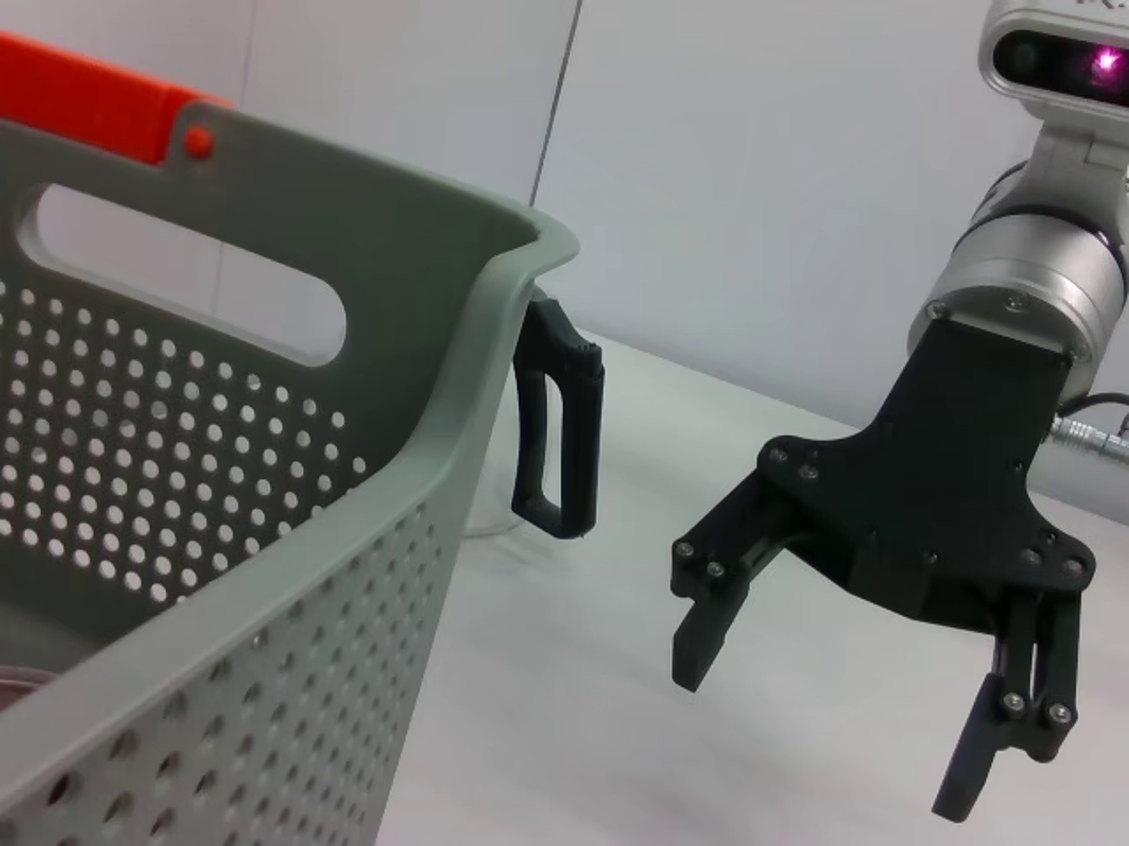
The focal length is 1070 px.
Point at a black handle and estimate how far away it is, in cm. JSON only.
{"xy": [554, 351], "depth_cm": 46.9}
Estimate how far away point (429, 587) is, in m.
0.252
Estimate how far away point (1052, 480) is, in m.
0.819
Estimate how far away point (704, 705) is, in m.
0.435
